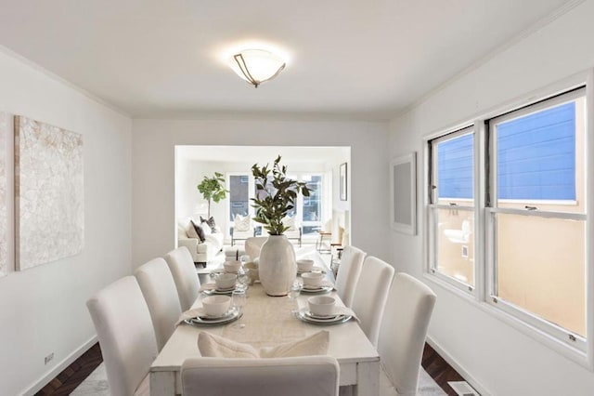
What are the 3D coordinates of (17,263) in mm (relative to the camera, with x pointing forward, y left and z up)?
(2369, 1935, -452)

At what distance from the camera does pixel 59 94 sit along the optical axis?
290cm

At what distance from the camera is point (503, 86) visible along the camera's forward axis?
7.54ft

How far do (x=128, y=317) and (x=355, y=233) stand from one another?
3251mm

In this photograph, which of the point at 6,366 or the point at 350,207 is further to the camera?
the point at 350,207

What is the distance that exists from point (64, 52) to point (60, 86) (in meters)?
0.70

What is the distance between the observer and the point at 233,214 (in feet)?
33.8

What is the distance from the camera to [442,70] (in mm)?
2721

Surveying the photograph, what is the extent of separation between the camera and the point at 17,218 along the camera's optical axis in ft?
7.72

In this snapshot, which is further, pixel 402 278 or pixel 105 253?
pixel 105 253

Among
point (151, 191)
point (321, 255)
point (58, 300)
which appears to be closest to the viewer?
point (58, 300)

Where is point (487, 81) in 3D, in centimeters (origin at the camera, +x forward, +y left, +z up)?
(247, -138, 84)

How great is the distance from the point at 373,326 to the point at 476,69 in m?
2.04

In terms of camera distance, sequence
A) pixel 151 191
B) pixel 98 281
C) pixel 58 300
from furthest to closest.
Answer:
pixel 151 191 > pixel 98 281 > pixel 58 300

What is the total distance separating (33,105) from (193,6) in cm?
170

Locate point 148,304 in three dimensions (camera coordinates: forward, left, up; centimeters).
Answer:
(205, 89, -63)

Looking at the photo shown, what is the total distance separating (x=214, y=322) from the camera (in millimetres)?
1689

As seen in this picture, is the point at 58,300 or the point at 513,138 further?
the point at 58,300

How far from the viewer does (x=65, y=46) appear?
226 centimetres

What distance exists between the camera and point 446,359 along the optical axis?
9.94ft

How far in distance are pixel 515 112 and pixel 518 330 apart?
55.5 inches

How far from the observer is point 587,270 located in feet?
5.54

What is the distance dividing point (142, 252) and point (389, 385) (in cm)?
355
